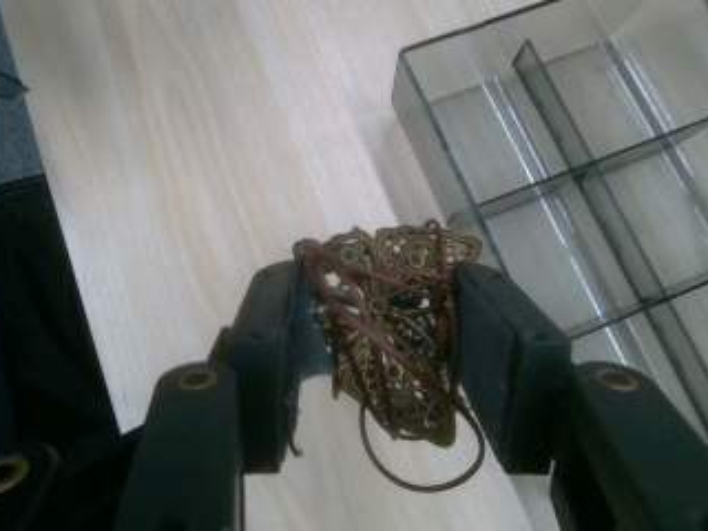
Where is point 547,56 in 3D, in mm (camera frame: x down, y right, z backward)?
(-96, 88, -224)

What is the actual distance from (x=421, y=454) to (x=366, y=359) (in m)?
0.111

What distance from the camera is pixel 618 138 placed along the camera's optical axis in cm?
22.3

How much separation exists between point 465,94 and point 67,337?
0.265 metres

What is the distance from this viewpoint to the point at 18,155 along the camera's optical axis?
85.4 cm

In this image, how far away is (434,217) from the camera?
0.212m

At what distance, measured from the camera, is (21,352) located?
0.276 m

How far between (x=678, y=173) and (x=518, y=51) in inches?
3.54

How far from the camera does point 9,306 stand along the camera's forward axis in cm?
28.6

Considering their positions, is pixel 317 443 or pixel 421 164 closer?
pixel 317 443

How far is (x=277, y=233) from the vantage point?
8.17 inches

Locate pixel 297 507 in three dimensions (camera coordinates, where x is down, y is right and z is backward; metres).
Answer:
(0.095, -0.022, -0.185)

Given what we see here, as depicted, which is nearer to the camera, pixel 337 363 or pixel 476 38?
pixel 337 363

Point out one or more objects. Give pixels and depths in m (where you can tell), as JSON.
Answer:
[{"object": "brass-coloured filigree ornament", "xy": [392, 332], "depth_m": 0.097}, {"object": "clear plastic box", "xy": [627, 200]}, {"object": "thin brown cord", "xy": [417, 470]}]

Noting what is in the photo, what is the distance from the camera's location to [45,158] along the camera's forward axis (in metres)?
0.209

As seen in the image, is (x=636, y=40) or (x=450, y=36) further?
(x=636, y=40)

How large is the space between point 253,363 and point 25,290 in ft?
0.951

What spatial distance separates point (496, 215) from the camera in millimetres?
212
